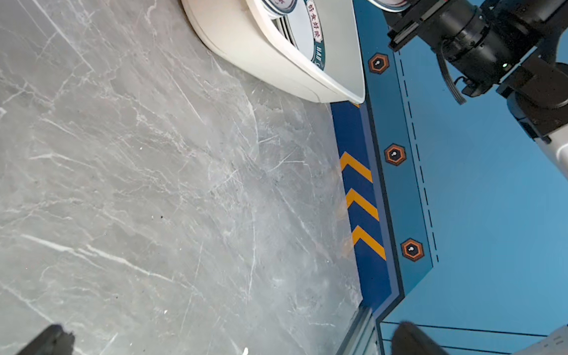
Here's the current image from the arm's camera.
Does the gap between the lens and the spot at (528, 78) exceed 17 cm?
yes
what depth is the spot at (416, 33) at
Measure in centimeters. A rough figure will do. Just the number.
42
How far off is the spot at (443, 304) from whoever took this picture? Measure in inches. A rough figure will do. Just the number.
31
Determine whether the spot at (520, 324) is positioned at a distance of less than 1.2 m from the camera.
yes
